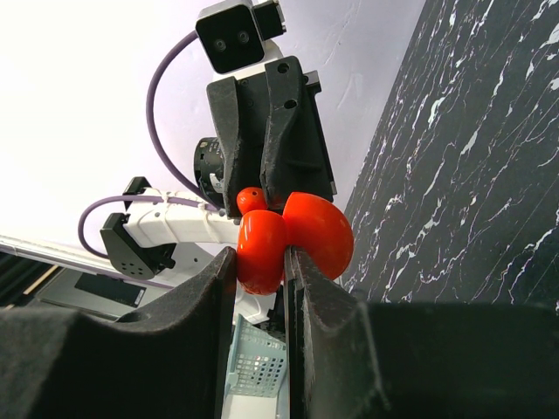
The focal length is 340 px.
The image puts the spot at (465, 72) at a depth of 39.8 cm.
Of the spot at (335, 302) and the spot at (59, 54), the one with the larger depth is the spot at (59, 54).
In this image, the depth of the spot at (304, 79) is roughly 23.4 cm.
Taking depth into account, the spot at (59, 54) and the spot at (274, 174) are 81.3 cm apart.
